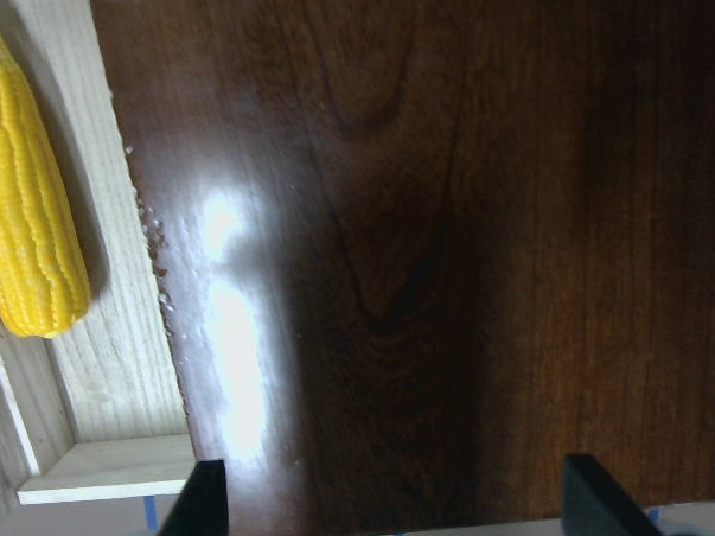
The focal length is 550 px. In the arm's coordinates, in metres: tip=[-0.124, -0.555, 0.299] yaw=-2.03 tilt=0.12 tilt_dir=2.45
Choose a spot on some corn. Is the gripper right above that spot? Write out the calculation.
Corn: at (18, 208)
Going straight down, the gripper lands at: (380, 350)
Gap right in the image ≈ -0.190 m
Gap up in the image ≈ 0.063 m
Image right, in the arm's axes = (cos(yaw), sin(yaw)) = (cos(-2.03), sin(-2.03)) = (-0.443, -0.896)
Image up, in the arm's axes = (-sin(yaw), cos(yaw)) = (0.896, -0.443)
Move = gap right · image right + gap up · image up = -0.190 · (-0.443, -0.896) + 0.063 · (0.896, -0.443) = (0.141, 0.142) m
New position = tip + move = (-0.124, -0.555) + (0.141, 0.142) = (0.017, -0.413) m
Distance to move = √(0.141² + 0.142²) = 0.200 m
Lined up (within 0.02 m)? 0.200 ≥ 0.02, so no
